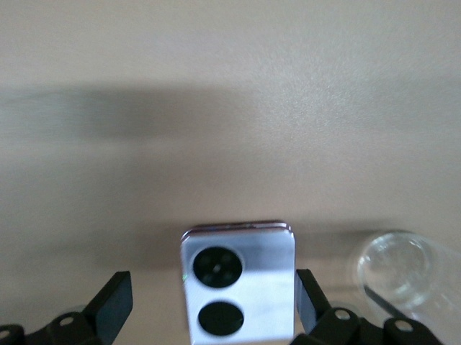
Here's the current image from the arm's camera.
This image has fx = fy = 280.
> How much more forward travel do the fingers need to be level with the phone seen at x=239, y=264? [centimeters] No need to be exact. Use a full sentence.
In the pointing direction, the distance still to close between the jaws and the phone seen at x=239, y=264 is 2 centimeters.
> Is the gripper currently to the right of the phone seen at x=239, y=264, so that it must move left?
No.
